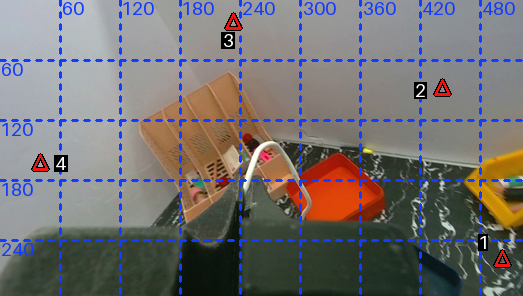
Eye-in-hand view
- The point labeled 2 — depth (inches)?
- 23.3 in
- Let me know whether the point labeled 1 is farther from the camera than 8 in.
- Yes
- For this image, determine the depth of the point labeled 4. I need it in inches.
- 27.0 in
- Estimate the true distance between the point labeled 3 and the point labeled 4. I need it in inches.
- 24.3 in
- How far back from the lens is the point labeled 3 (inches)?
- 29.9 in
